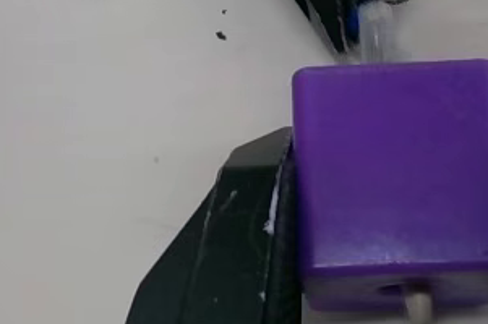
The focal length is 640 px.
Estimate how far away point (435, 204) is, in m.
0.08
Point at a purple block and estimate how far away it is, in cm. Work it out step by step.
Location: (406, 180)
Edge pixels: (401, 63), (414, 293)
Apparent span = √((414 − 401)² + (293 − 63)²) = 230 px
True span ≈ 3.0 cm
Depth = focal length × true span ÷ apparent span = 640 × 3.0 ÷ 230 = 8.3 cm
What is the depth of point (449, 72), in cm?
8.7
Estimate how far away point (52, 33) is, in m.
0.13
